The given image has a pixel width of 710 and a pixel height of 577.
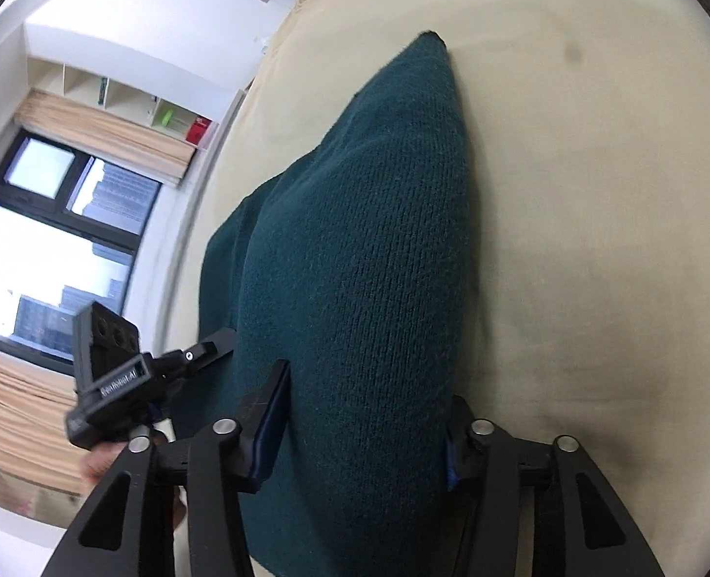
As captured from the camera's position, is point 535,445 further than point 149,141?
No

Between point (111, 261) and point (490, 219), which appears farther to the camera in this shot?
point (111, 261)

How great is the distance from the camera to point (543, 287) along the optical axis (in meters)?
0.082

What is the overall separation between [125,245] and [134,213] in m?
0.346

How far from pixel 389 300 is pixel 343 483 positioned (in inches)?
2.15

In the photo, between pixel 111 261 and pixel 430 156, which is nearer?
pixel 430 156

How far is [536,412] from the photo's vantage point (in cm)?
7.6

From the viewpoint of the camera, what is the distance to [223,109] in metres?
2.137

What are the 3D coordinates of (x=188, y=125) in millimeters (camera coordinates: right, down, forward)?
(-1722, -1708, 2460)

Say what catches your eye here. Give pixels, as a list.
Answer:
- window (43, 220)

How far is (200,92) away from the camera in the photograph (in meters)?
1.913

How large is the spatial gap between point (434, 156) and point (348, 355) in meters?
0.069

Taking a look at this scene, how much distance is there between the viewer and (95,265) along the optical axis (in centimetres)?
215.2

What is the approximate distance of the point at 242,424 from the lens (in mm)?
75

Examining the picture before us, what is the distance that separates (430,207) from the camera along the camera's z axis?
0.285 feet

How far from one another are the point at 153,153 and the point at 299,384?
3.279 m

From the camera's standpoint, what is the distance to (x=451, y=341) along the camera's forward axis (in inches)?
3.23

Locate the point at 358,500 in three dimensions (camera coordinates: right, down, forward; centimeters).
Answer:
(0.1, 6.1, 7.1)
